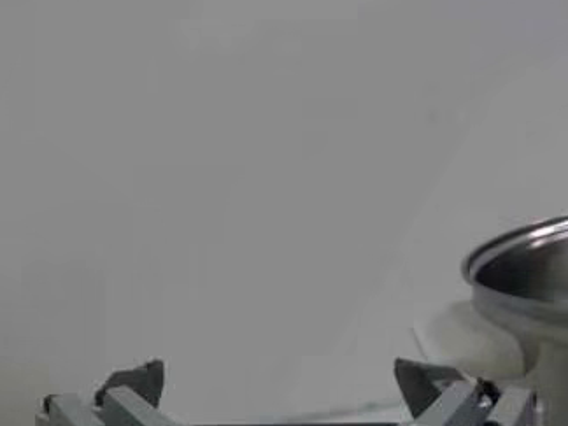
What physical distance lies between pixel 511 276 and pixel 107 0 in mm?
533

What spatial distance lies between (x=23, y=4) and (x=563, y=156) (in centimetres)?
65.0

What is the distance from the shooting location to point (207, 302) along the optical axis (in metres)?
0.693

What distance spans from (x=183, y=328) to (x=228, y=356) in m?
0.065

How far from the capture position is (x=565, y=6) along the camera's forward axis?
66.3 centimetres

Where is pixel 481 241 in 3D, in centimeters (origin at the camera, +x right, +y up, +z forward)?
(22.7, -3.3, 68.3)

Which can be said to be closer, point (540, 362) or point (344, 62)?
point (540, 362)

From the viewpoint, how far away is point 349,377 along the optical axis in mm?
698

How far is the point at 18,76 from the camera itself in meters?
0.679

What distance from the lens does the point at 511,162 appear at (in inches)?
26.61

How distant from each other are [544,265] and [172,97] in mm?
438

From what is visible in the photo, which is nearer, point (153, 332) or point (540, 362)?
point (540, 362)

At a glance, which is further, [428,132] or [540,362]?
[428,132]

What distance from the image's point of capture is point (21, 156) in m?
0.684

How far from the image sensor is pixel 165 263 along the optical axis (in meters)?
0.690

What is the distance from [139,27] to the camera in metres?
0.674

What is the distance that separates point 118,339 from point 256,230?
0.719 ft

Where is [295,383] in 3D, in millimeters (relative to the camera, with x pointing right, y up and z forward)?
(13, -207, 699)

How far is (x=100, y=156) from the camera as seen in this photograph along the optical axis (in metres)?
0.683

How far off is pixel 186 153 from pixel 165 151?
2.5cm

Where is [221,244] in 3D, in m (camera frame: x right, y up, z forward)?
(-0.075, -0.038, 0.688)
